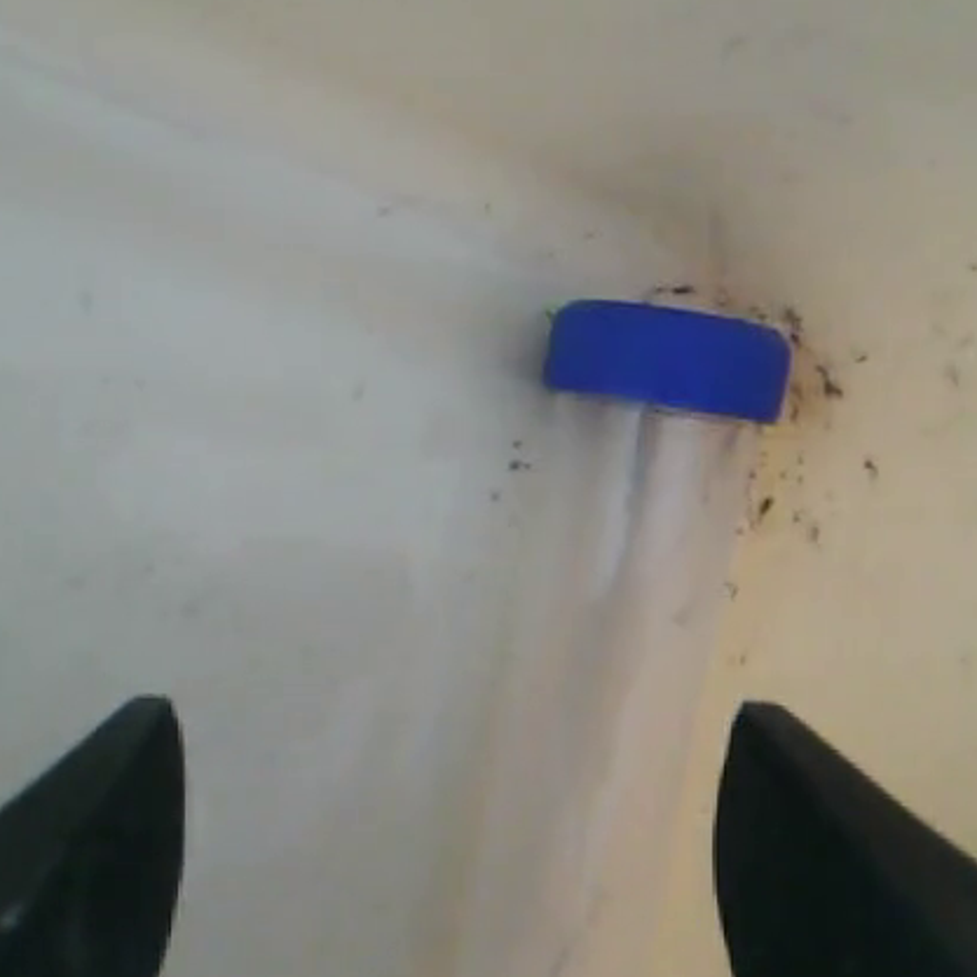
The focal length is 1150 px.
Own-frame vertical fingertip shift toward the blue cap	up
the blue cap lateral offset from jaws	3.0 centimeters right
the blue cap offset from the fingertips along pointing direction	4.4 centimeters
